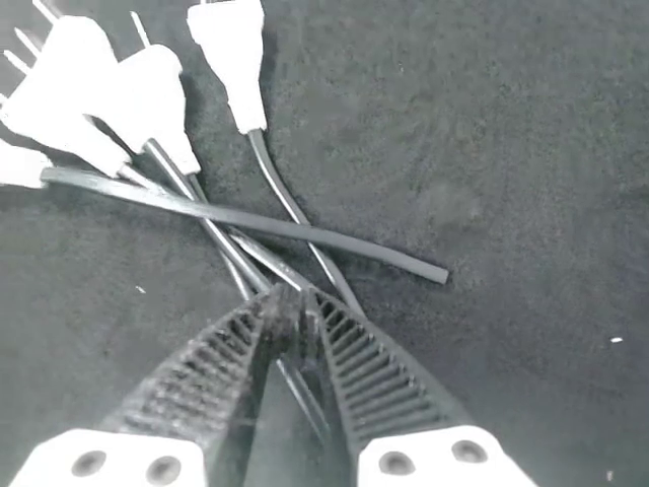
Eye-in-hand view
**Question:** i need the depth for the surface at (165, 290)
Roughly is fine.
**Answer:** 6 inches

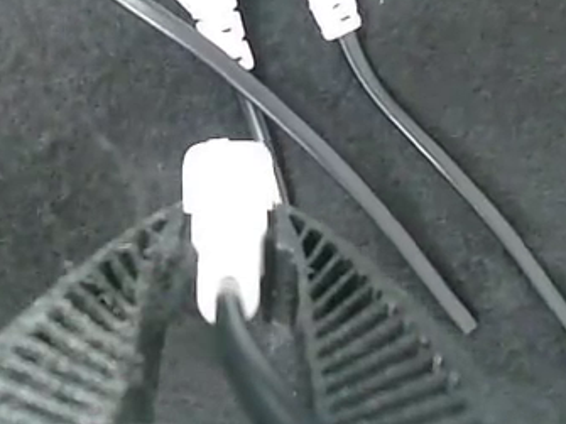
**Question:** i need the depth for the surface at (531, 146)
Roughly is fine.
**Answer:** 7 inches

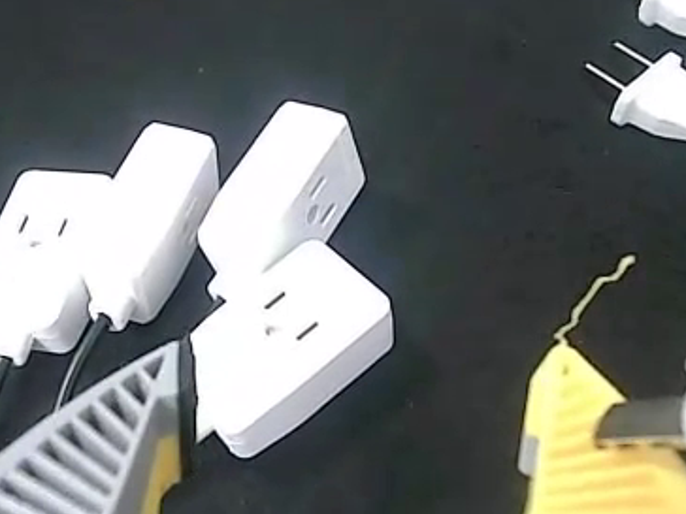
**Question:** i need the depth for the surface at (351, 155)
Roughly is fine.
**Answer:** 10 inches

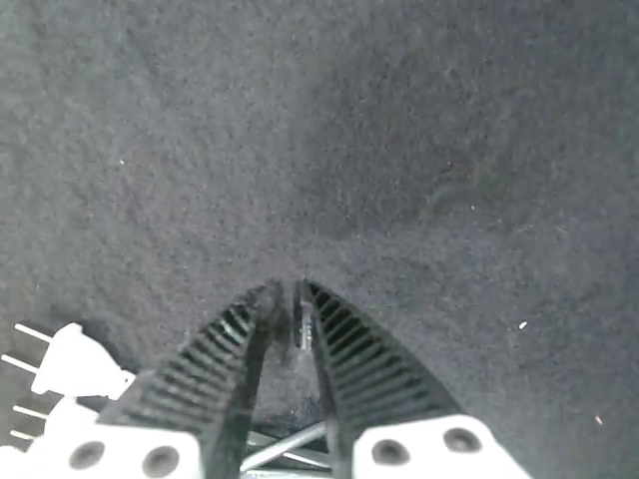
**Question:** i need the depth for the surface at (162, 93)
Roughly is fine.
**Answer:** 5 inches

